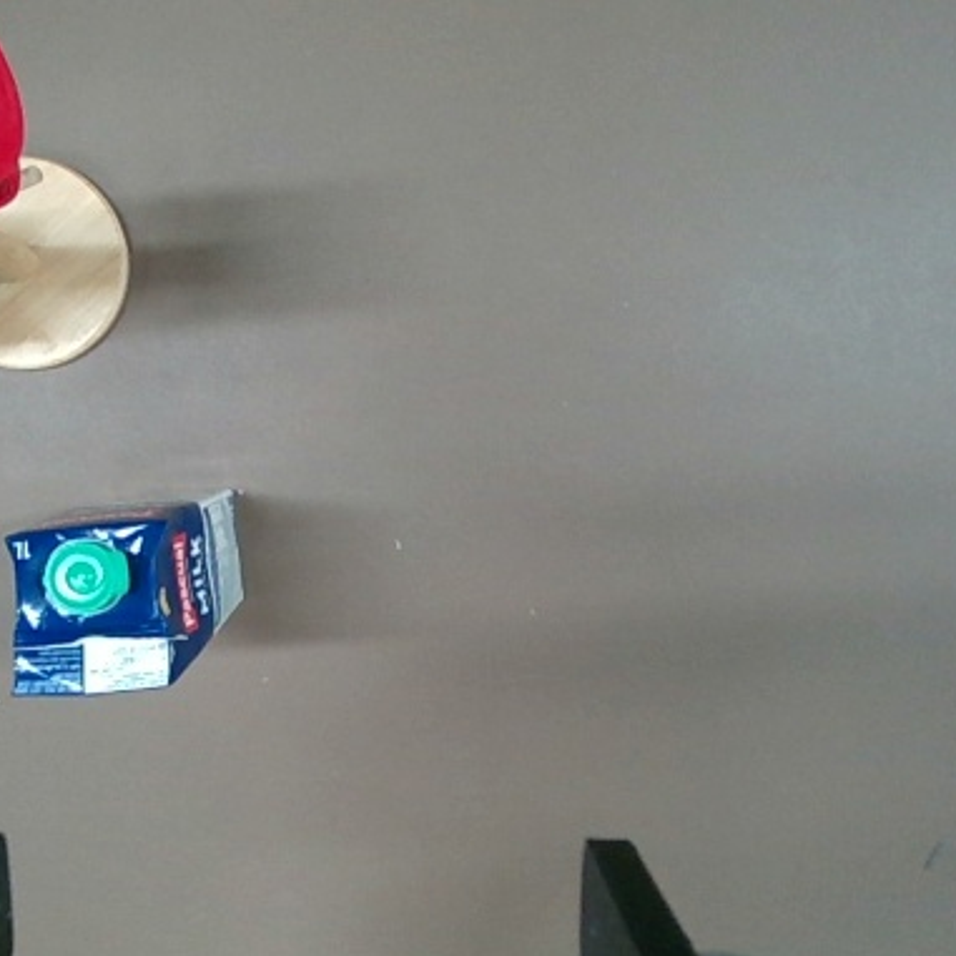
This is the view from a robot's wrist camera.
### Where do I need to move, side to side and up and down, to be pointing at the green cap? Answer in cm.
Left 10.3 cm, up 2.3 cm.

### Teleop check — nudging the hand 20 cm forward, would it still be short of the green cap? Reply YES or NO.
YES.

